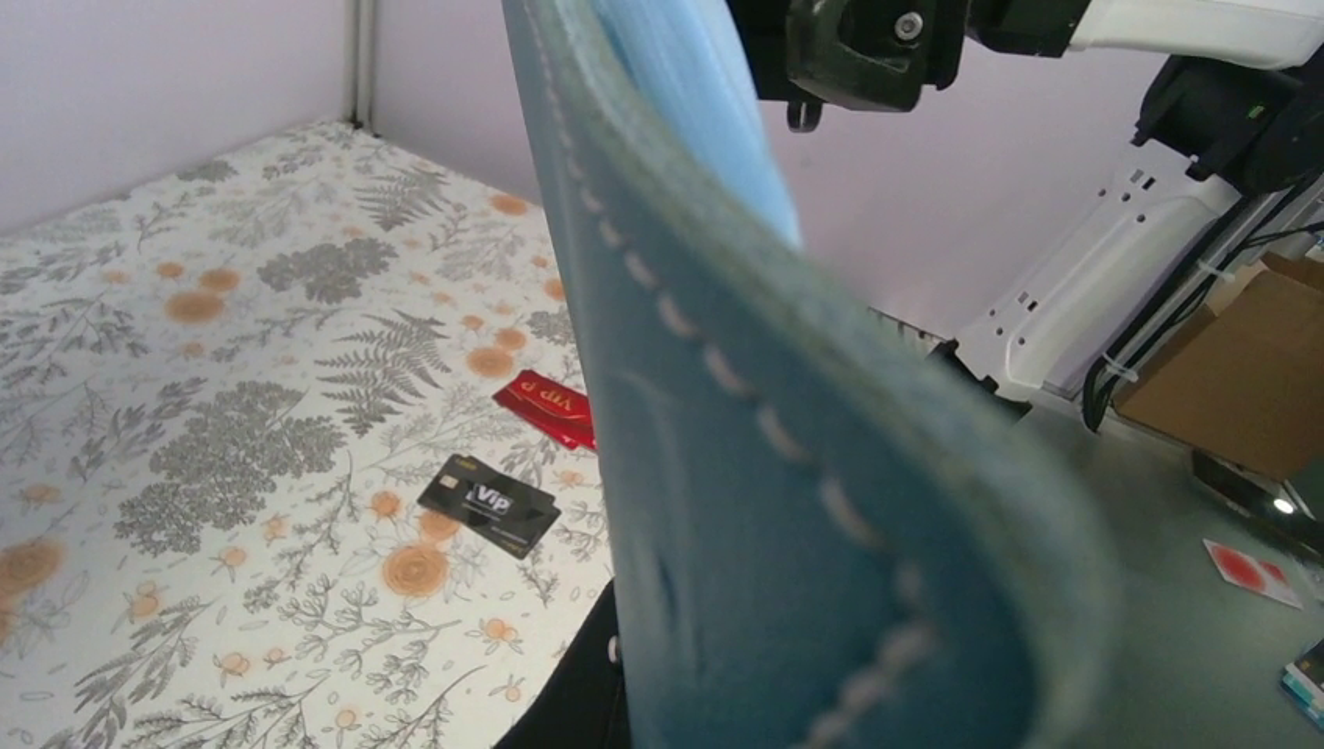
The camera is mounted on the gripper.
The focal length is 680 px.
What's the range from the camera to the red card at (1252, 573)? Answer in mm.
695 mm or so.
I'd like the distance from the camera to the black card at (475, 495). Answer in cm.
Around 49.0 cm.
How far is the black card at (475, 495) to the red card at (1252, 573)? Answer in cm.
Best guess: 78.6 cm.
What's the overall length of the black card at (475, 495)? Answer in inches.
Probably 3.5 in.
